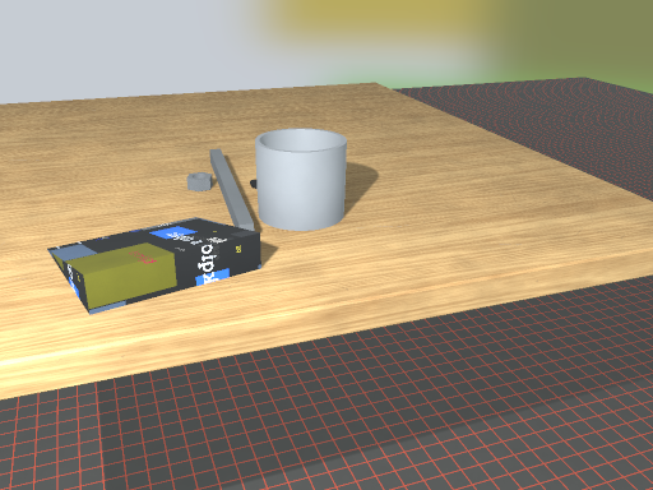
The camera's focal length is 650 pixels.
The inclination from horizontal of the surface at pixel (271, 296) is 0°.
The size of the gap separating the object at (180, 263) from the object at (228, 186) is 0.4 inches.
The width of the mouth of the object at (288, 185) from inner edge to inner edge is 3.2 inches.
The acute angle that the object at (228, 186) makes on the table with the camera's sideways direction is 75°.
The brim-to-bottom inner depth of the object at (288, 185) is 3.0 inches.
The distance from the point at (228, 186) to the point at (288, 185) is 4.2 inches.
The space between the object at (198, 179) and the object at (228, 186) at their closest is 0.3 inches.
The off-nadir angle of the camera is 66°.
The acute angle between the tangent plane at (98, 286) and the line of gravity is 0°.
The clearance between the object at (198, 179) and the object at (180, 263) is 2.9 inches.
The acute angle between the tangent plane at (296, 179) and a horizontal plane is 89°.
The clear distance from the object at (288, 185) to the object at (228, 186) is 0.5 inches.
